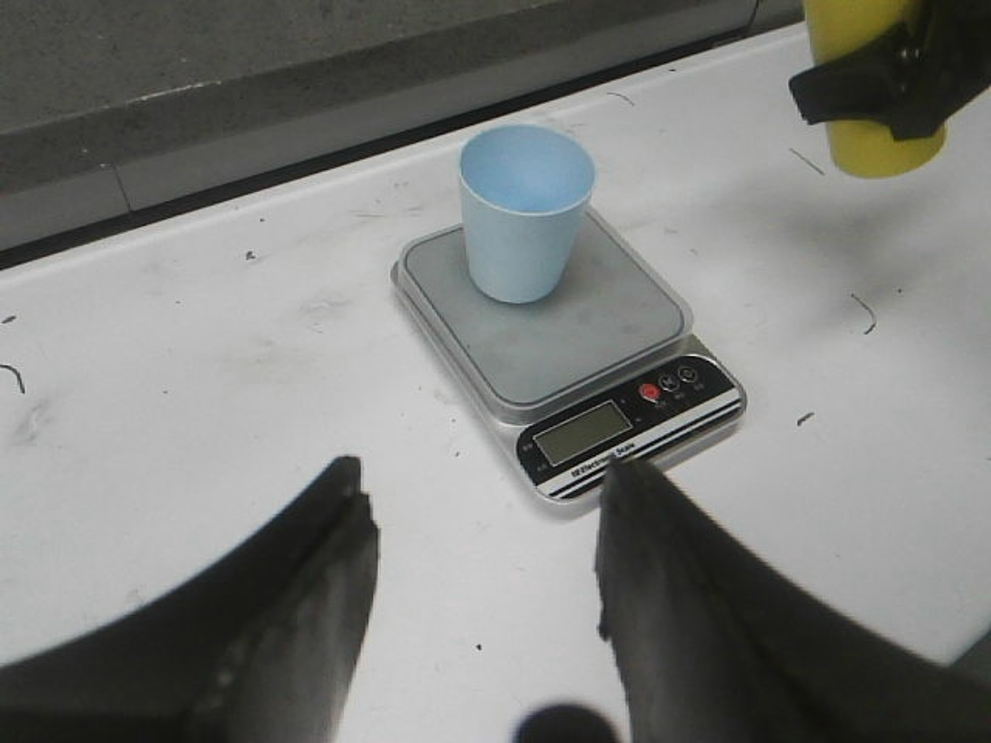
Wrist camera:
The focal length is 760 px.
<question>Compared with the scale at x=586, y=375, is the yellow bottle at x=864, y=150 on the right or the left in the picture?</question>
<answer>right</answer>
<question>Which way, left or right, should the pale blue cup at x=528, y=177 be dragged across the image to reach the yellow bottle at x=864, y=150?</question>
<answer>right</answer>
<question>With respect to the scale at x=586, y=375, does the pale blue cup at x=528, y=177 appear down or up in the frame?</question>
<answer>up</answer>
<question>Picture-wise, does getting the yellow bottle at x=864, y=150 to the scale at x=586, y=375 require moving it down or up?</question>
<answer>down</answer>
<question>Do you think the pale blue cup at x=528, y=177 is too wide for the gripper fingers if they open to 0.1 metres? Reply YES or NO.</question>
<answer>NO</answer>
